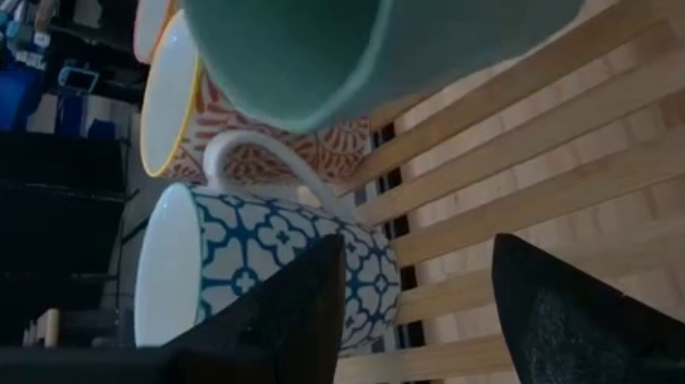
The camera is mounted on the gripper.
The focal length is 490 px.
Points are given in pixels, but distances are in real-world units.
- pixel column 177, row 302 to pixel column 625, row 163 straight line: 17.2 centimeters.
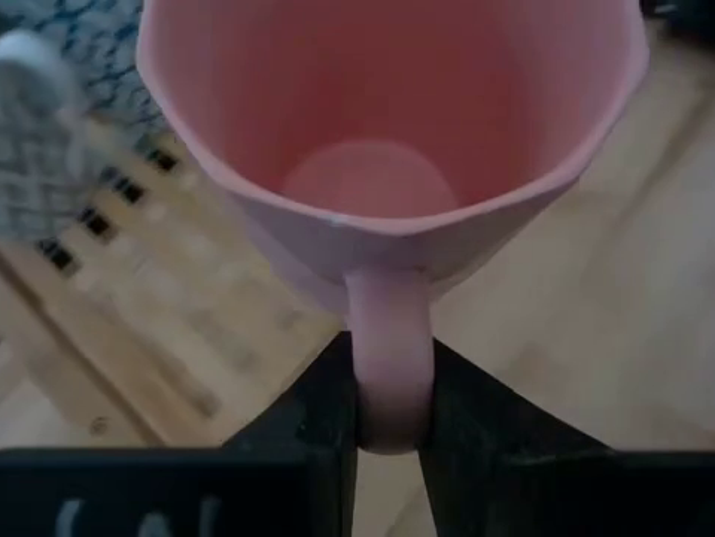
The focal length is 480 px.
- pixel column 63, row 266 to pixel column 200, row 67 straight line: 20.6 centimeters.
